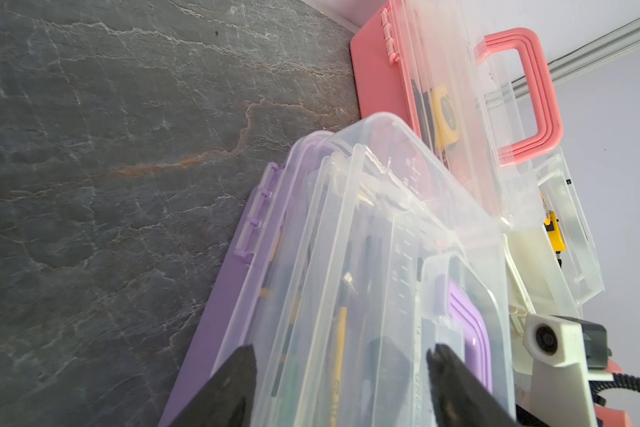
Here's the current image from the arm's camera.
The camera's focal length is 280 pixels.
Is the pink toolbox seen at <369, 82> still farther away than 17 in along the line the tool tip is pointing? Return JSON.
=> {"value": false}
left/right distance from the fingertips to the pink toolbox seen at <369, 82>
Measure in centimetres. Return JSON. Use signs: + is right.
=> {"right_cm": 3.6}
